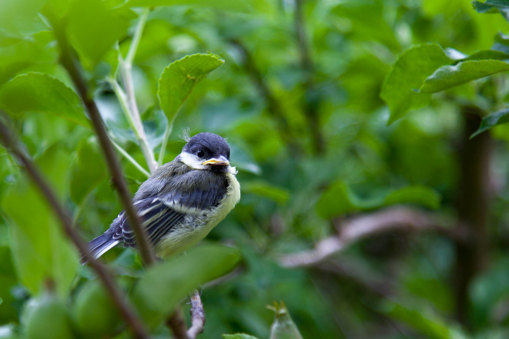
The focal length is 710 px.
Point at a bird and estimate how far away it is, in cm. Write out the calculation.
Location: (180, 200)
Edges: (82, 262), (228, 159)
Size in pixels = √((228 - 82)² + (262 - 159)²) = 179 px
Physical size ≈ 9.3 cm
Depth = focal length × physical size / size in pixels = 710 × 9.3 / 179 = 36.9 cm
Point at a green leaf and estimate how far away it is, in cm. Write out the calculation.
Location: (353, 203)
Edges: (317, 203), (439, 195)
Size in pixels = √((439 - 317)² + (203 - 195)²) = 122 px
Physical size ≈ 8.1 cm
Depth = focal length × physical size / size in pixels = 710 × 8.1 / 122 = 47.1 cm
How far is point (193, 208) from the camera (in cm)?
36.6
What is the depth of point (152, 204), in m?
0.360
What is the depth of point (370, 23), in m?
0.494
